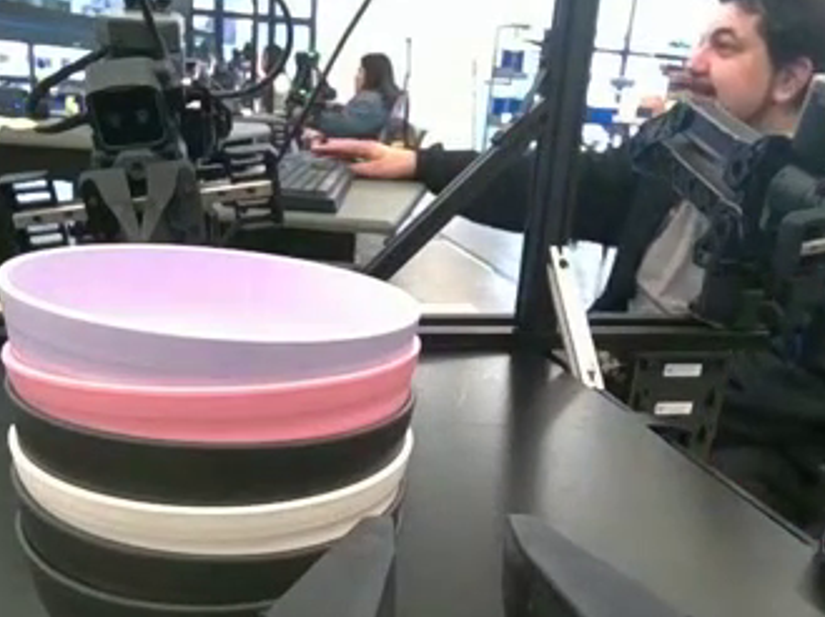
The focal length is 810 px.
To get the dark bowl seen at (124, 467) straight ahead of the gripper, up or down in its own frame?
down
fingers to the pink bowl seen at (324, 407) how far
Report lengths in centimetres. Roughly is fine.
15
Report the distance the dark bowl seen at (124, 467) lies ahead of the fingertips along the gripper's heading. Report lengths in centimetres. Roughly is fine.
13
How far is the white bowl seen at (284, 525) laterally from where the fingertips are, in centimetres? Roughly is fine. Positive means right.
-4
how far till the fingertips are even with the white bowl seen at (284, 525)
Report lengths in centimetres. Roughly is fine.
14
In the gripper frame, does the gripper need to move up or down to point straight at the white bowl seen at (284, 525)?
down
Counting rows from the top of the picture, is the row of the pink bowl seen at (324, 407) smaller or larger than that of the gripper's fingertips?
smaller
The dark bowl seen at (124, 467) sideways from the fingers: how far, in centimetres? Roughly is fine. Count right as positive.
-9
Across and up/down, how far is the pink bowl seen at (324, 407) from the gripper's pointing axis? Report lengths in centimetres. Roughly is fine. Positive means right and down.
[-3, 3]
